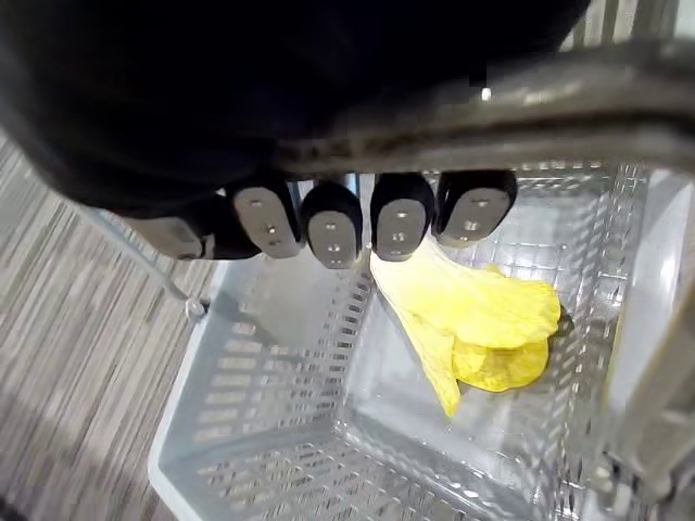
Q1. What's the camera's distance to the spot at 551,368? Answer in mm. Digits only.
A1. 282

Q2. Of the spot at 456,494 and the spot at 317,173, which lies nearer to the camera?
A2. spot at 317,173

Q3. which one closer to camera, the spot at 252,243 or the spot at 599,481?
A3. spot at 252,243

